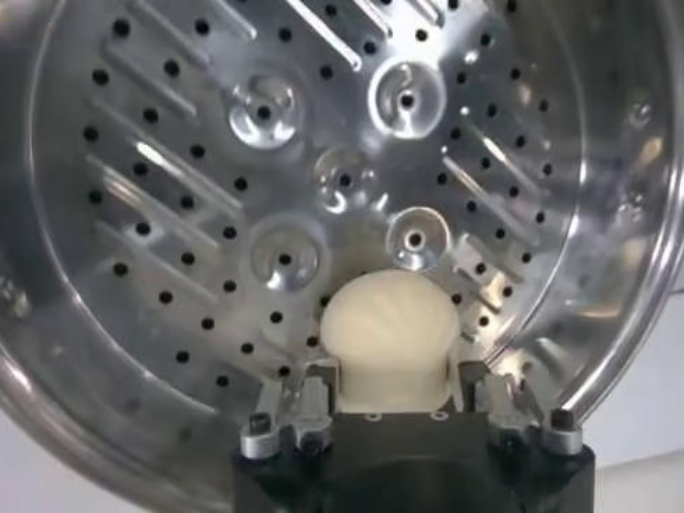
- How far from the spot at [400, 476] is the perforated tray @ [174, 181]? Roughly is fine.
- ~16 cm
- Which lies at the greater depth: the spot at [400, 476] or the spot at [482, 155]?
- the spot at [482, 155]
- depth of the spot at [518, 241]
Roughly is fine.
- ~26 cm
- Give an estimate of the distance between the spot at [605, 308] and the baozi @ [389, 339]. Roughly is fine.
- ~11 cm
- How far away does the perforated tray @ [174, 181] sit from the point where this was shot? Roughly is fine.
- ~22 cm
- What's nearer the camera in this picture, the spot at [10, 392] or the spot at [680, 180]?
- the spot at [10, 392]
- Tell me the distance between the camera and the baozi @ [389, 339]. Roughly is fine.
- ~22 cm
